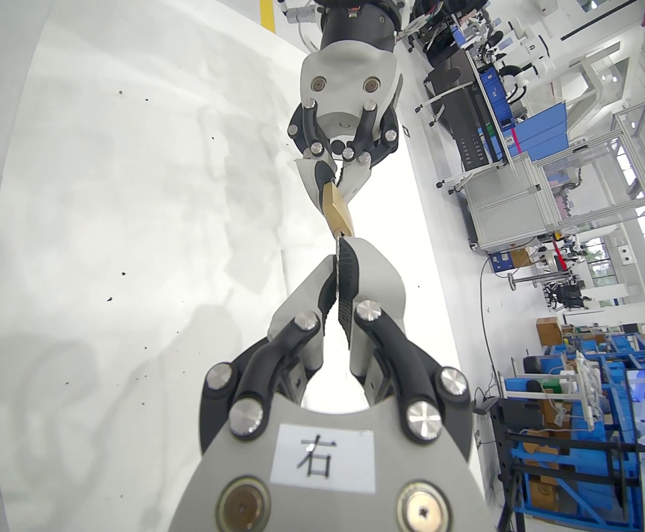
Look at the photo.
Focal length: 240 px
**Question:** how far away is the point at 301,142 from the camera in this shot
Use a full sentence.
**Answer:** In this image, the depth of the point at 301,142 is roughly 19.0 cm.

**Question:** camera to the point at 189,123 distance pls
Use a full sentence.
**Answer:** Seen from the camera, the point at 189,123 lies at a depth of 24.7 cm.

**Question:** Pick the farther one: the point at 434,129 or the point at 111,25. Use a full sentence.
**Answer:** Between the point at 434,129 and the point at 111,25, the more distant from the lens is the point at 434,129.

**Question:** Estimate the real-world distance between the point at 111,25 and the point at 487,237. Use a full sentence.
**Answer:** The Euclidean distance from the point at 111,25 to the point at 487,237 measures 309.7 cm.

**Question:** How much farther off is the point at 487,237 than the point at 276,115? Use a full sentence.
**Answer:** Behind the point at 276,115, at a greater camera distance, sits the point at 487,237, by 224.8 cm.

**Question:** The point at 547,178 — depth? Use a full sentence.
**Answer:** The camera is separated from the point at 547,178 by 232.9 cm.

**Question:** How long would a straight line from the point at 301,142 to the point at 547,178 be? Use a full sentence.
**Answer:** The point at 301,142 and the point at 547,178 are 321.9 cm apart.

